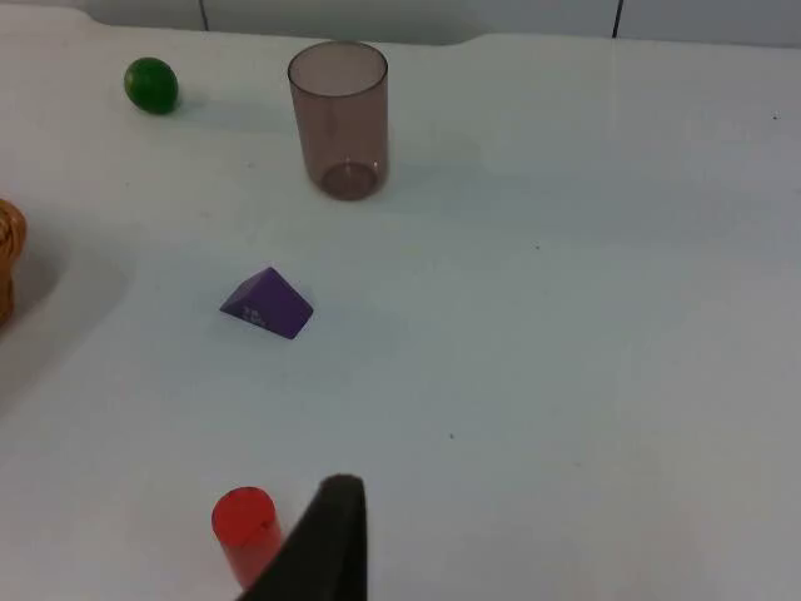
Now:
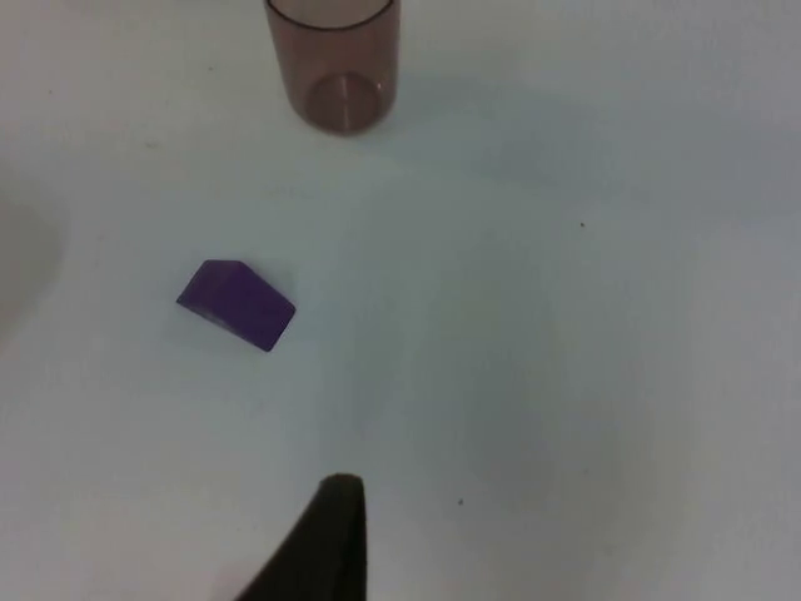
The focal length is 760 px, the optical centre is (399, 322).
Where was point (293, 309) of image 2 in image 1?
[311, 310]
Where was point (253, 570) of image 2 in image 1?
[279, 492]
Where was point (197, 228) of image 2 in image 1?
[236, 263]
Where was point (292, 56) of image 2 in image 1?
[311, 126]
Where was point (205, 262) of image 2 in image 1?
[243, 283]
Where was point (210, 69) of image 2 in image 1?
[249, 166]
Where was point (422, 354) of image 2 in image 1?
[417, 337]
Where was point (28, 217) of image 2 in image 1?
[105, 261]
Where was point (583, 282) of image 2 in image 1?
[544, 284]
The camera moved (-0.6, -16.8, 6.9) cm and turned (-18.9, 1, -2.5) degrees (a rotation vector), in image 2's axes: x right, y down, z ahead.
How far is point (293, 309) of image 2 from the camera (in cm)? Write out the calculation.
In image 1: (311, 310)
Lens distortion: small
With the camera's turn undone = (311, 310) rotated by (18.9, -1, 2.5) degrees = (298, 44)
Disparity in y = 44 - 309 = -265 px
Pixels from centre = 44 - 322 = -278 px
Depth = (focal length · move down - pixels from centre · move ahead) / disparity = (760 · (-16.8) - (-278) · 6.9) / (-265) = (-12768 - (-1918.2)) / (-265) = -10849.8 / (-265) = 40.9 cm
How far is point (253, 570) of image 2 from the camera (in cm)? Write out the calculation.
In image 1: (279, 492)
Lens distortion: small
With the camera's turn undone = (279, 492) rotated by (18.9, -1, 2.5) degrees = (266, 233)
Disparity in y = 233 - 570 = -337 px
Pixels from centre = 233 - 322 = -89 px
Depth = (focal length · move down - pixels from centre · move ahead) / disparity = (760 · (-16.8) - (-89) · 6.9) / (-337) = (-12768 - (-614.1)) / (-337) = -12153.9 / (-337) = 36.1 cm
